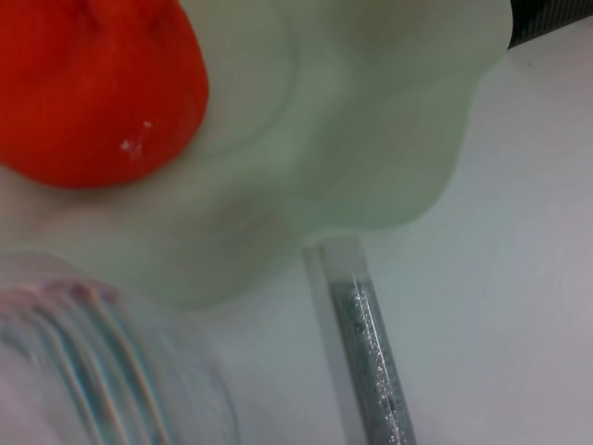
Query: The spot at (441, 184) and the spot at (510, 215): which one is nearer to the camera? Format: JSON
Result: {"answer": "spot at (441, 184)"}
Query: Check whether the distance from the camera to the spot at (399, 160) exceeds 7.7cm. Format: JSON
Result: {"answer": true}
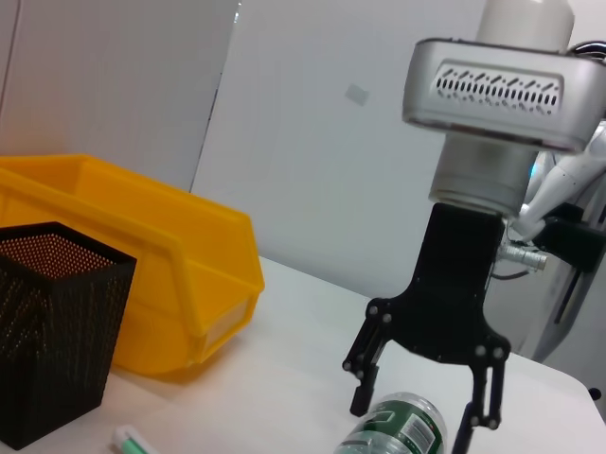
Query: The spot at (269, 340) and the spot at (25, 385): which one is nearer to the camera? Format: JSON
Result: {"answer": "spot at (25, 385)"}
Query: Check whether the distance from the camera to the spot at (211, 216) exceeds 30cm. Format: JSON
Result: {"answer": true}
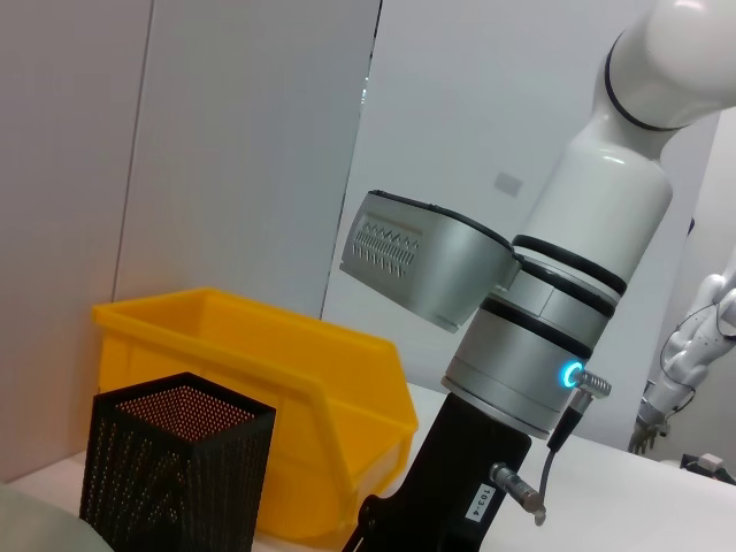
Query: The spot at (67, 41) and the spot at (688, 330): which one is nearer to the camera? Format: JSON
Result: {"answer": "spot at (67, 41)"}
Query: Check whether the distance from the camera to the spot at (621, 359) exceeds 100cm. Format: JSON
Result: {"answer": false}
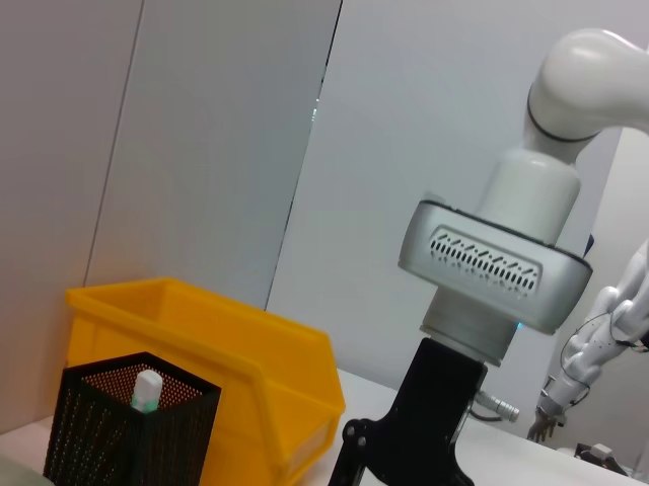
Query: The spot at (511, 91) and the spot at (262, 325): which one is nearer to the camera? Format: JSON
Result: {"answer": "spot at (262, 325)"}
Query: Check whether the distance from the camera to the spot at (289, 162) exceeds 100cm. Format: JSON
Result: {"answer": false}
